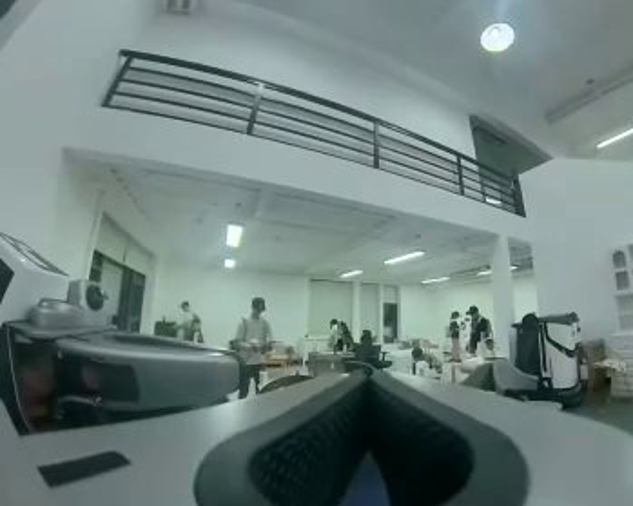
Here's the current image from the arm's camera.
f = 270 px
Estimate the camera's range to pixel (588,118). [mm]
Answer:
5102 millimetres
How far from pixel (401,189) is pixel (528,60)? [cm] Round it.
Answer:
506 centimetres
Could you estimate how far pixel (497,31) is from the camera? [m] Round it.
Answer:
3.10 metres
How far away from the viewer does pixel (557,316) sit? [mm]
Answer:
2826 millimetres
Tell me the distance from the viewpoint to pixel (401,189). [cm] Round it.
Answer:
347 centimetres
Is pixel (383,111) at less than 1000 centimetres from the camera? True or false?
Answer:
true
